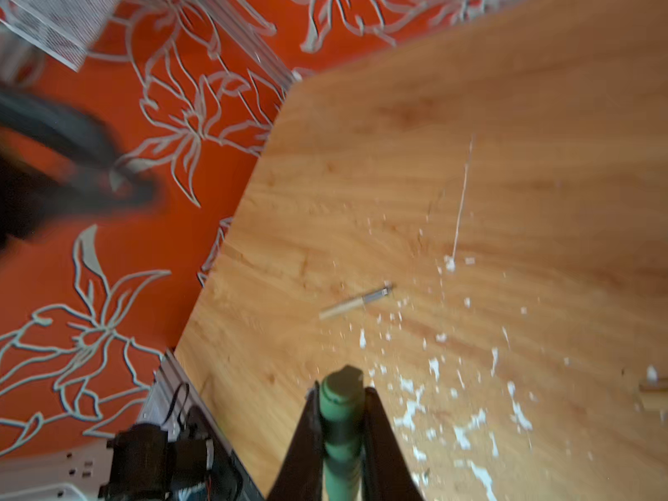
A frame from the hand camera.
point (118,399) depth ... 25.7 inches
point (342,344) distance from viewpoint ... 15.0 inches
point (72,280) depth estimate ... 22.2 inches
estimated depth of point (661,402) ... 7.5 inches
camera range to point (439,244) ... 13.2 inches
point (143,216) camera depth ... 24.6 inches
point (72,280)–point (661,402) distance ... 32.5 inches
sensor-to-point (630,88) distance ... 10.2 inches
